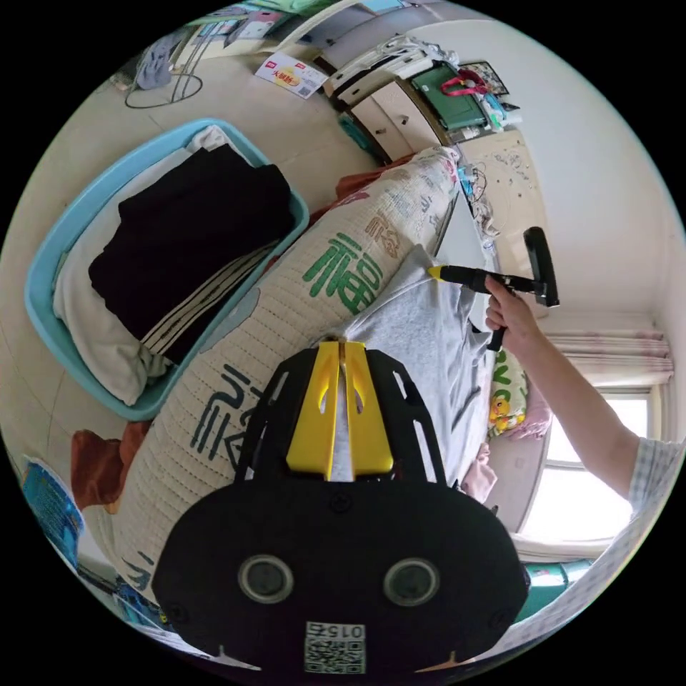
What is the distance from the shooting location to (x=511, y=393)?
43.50 inches

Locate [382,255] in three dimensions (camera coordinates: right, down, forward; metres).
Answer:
(0.057, -0.137, 0.275)

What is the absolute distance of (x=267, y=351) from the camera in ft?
0.546

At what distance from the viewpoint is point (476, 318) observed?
676 mm

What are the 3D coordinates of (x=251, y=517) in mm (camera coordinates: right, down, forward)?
(-25, 45, 39)

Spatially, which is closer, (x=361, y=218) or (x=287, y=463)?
(x=287, y=463)

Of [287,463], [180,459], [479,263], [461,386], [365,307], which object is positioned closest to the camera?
[287,463]

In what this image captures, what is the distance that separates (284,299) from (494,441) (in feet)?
6.790

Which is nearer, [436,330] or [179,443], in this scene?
[179,443]

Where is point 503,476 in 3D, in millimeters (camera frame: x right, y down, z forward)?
(1397, 1112, 1208)

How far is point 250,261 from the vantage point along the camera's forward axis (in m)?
0.368

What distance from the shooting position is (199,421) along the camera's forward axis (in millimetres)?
130

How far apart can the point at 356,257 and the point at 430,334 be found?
0.175 metres

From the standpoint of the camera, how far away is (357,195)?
1.042ft

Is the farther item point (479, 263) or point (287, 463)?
point (479, 263)

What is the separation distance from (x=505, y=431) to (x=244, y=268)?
81.64 inches

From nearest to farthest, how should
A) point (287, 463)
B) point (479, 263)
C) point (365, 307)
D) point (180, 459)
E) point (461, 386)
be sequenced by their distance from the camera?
point (287, 463) → point (180, 459) → point (365, 307) → point (461, 386) → point (479, 263)

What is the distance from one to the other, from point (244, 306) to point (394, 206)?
34.0 centimetres

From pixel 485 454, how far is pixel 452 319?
1.120 meters

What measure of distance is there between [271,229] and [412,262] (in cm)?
30.0

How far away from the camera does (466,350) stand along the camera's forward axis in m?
0.488

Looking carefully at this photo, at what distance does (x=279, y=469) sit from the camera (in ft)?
0.189

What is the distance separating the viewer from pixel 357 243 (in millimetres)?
247
